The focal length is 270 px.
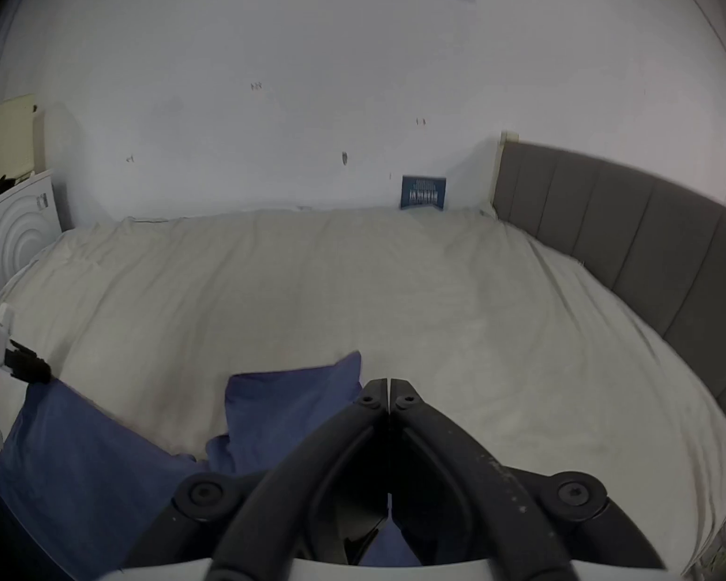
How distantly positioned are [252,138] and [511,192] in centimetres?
95.6

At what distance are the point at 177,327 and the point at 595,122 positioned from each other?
1.724m

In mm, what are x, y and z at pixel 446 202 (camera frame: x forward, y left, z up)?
(1011, -340, 357)

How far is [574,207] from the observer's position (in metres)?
0.484

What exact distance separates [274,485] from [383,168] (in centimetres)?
101.6

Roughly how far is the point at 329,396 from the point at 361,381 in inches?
1.75

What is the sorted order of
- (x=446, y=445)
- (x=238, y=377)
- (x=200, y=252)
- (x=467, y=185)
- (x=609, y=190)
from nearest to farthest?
(x=446, y=445)
(x=238, y=377)
(x=609, y=190)
(x=200, y=252)
(x=467, y=185)

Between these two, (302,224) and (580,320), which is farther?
(302,224)

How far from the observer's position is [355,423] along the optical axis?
79 millimetres

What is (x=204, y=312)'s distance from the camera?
40.5 centimetres

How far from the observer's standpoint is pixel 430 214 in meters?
0.882

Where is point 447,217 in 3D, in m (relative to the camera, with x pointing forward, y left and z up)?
(0.845, -0.284, 0.245)

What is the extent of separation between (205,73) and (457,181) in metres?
1.103

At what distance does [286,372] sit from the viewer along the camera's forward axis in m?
0.321

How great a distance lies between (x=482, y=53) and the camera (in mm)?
668

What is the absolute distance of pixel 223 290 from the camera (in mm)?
462

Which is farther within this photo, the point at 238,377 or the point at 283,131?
the point at 283,131

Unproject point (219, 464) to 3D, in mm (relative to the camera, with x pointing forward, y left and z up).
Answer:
(206, 146, -173)

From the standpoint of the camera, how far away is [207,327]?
0.379 metres

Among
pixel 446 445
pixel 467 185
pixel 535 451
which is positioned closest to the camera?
pixel 446 445

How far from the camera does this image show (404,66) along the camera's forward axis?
2.349ft

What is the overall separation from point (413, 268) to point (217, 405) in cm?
42.4
